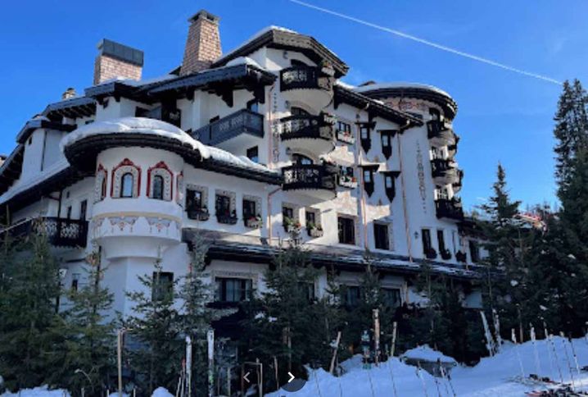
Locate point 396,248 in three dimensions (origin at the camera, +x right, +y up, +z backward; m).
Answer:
(6.51, -3.14, -32.56)

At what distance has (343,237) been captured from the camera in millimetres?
29906

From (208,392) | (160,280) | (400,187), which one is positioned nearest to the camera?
(208,392)

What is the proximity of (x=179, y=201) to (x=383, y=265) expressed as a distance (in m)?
12.2

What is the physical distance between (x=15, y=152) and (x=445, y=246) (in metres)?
30.8

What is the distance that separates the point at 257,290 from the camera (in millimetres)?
22188

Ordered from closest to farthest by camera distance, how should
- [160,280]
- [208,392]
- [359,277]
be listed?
[208,392] → [160,280] → [359,277]

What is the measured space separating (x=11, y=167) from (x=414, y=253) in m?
29.4

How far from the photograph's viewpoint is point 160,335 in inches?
618

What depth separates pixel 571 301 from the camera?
24453 mm

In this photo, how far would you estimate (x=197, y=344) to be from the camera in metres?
15.6

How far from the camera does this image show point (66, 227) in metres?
22.1

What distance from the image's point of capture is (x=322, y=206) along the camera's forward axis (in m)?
28.8

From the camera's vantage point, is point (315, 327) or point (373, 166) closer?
point (315, 327)

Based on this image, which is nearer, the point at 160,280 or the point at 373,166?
the point at 160,280

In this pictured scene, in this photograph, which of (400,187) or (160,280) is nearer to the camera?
(160,280)

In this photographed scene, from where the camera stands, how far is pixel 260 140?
27125 mm

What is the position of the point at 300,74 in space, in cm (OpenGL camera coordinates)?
(34, 691, -2867)

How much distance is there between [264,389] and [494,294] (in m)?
14.6

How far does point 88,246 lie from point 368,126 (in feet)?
63.1

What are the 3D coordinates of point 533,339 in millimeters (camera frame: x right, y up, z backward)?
(8534, -5033, -18328)

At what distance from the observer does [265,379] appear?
17875 mm

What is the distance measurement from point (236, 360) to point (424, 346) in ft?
28.0
